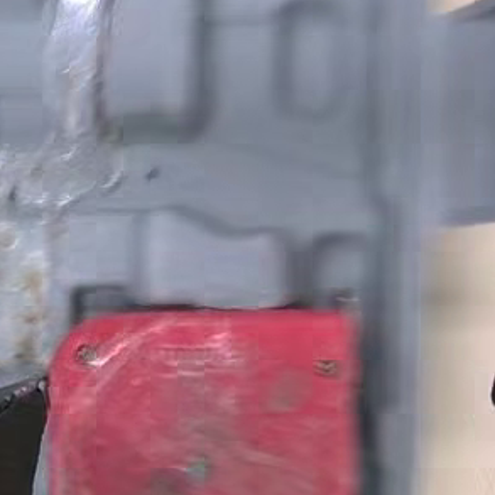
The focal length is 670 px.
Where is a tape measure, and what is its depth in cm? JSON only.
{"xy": [205, 487], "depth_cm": 13.0}
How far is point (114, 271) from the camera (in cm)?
14.1
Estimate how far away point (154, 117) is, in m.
0.138
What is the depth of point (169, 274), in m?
0.139
